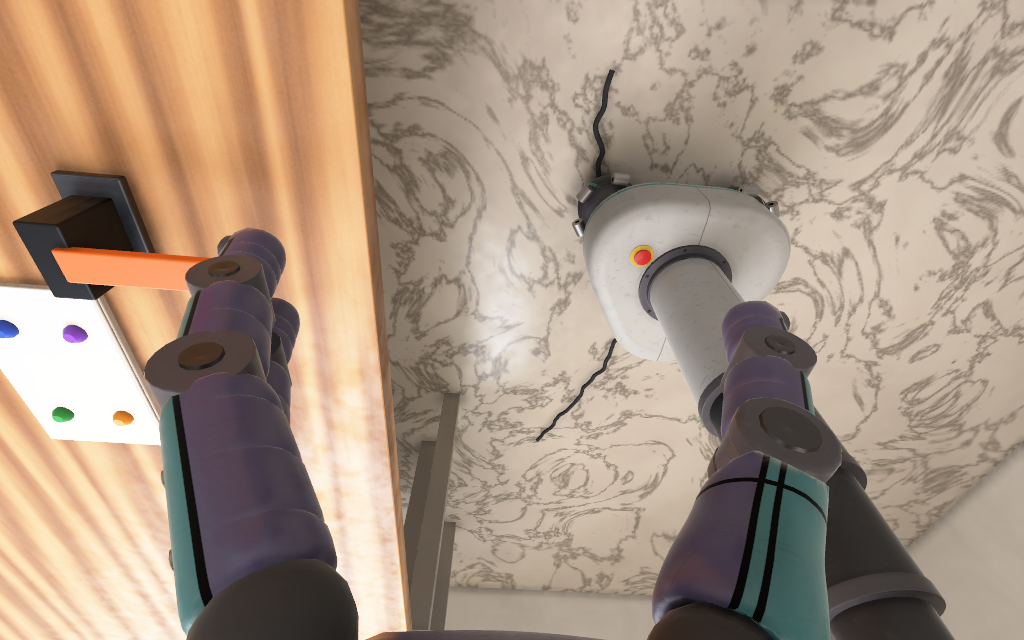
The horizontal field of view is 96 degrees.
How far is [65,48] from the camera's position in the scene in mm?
297

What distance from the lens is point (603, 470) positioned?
5.638 feet

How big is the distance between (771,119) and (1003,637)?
6.733ft

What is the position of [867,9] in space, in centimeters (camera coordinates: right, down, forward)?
(69.2, -60.4, 89.7)

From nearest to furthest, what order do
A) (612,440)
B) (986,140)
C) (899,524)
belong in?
(986,140) → (612,440) → (899,524)

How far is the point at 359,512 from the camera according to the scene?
595 millimetres

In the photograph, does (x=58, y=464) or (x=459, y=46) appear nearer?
(x=58, y=464)

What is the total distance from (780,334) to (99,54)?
0.421m

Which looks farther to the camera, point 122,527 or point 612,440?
point 612,440

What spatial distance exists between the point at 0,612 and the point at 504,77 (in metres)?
1.313

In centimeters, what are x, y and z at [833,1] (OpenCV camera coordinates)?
(62.1, -61.5, 88.9)

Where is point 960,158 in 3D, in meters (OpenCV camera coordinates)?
(1.031, -0.371, 1.059)

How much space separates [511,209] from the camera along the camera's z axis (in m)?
1.133

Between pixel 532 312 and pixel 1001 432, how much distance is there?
5.599ft

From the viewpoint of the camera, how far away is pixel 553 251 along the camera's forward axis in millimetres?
1199

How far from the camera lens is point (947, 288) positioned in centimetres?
125.9

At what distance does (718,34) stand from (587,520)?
5.631 ft

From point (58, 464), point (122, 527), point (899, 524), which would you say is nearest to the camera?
point (58, 464)

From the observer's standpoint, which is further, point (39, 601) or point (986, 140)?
point (986, 140)

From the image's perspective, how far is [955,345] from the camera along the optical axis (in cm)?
137.3

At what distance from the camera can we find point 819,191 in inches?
43.49

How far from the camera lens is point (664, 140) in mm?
1038

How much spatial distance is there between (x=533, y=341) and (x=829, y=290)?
2.712ft
